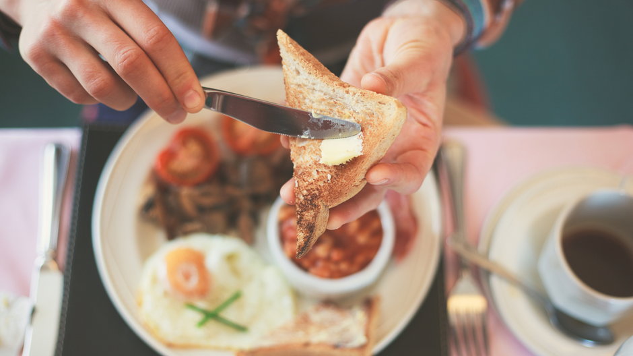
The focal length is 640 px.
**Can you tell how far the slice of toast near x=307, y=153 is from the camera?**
36.9 cm

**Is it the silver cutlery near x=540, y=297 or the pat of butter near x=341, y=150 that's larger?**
the silver cutlery

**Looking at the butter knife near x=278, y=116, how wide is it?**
1.6 cm

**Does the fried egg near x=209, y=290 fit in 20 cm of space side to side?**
yes

